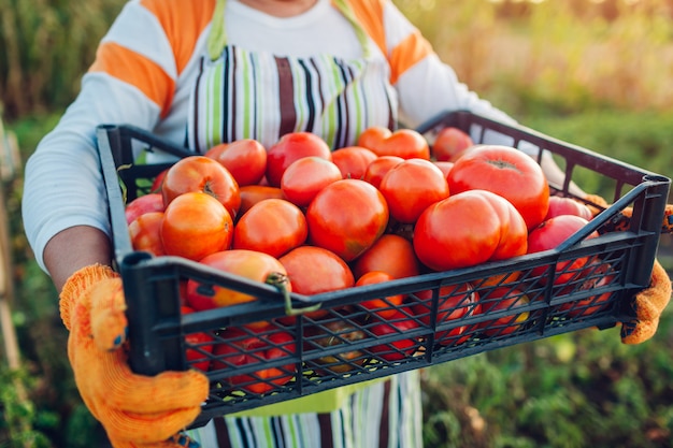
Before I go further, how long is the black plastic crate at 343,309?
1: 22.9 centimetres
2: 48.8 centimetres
2: 48.8 centimetres
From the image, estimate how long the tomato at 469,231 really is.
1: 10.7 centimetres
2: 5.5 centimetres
1: 10.7 centimetres
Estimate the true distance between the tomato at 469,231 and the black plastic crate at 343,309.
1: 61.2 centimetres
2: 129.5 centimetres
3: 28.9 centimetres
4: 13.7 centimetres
4: 13.7 centimetres
